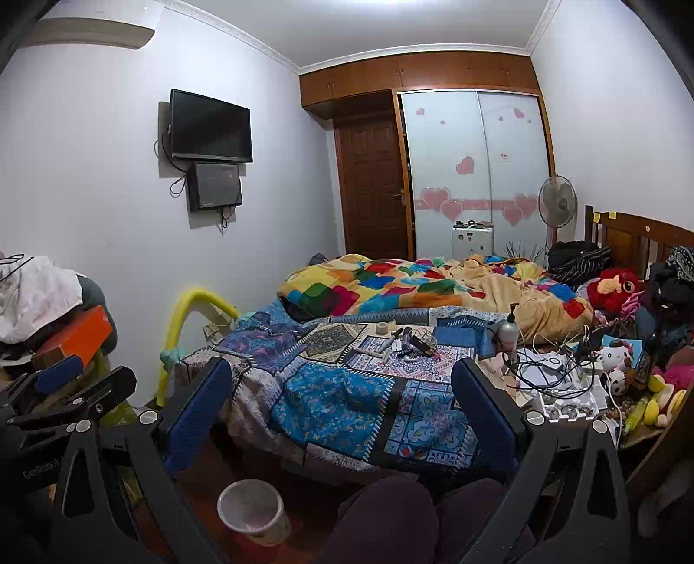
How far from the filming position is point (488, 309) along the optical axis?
0.84 meters

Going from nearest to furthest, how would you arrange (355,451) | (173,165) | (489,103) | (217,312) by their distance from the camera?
(355,451) → (173,165) → (217,312) → (489,103)

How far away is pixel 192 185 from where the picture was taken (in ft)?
4.19

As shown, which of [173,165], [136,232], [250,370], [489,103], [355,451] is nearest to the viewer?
[355,451]

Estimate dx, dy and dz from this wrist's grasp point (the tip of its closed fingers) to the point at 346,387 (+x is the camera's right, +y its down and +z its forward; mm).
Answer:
(17, 195, 461)

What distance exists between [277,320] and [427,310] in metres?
0.61

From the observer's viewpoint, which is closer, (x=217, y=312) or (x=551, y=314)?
(x=551, y=314)

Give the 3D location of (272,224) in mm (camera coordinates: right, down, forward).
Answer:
(-543, -514, 2116)

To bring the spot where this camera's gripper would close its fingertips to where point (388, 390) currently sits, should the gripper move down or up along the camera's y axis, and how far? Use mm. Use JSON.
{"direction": "down", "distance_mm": 193}

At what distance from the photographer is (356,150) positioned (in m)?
3.00

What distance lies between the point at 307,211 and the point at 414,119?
1432 mm

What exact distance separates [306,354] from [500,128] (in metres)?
2.59

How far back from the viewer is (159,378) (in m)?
1.12

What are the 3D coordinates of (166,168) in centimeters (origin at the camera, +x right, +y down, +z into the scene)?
(-92.9, -64.1, 112.5)

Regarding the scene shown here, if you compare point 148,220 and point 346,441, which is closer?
point 346,441

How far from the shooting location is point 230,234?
65.73 inches

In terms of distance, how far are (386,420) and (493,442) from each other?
1.677ft

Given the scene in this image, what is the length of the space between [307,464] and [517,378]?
60.3 centimetres

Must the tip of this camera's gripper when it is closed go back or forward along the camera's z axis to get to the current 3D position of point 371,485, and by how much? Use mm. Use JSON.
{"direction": "forward", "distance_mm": 197}

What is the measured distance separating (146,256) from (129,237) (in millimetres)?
144

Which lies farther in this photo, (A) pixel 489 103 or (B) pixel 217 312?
(A) pixel 489 103

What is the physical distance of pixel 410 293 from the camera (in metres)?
0.97

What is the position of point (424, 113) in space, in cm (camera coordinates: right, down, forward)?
(82.0, -165.7, 206.3)

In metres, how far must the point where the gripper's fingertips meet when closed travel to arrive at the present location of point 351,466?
0.51

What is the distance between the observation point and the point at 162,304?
1.18 meters

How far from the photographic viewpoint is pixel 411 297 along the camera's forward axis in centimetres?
94.6

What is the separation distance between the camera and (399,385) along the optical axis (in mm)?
566
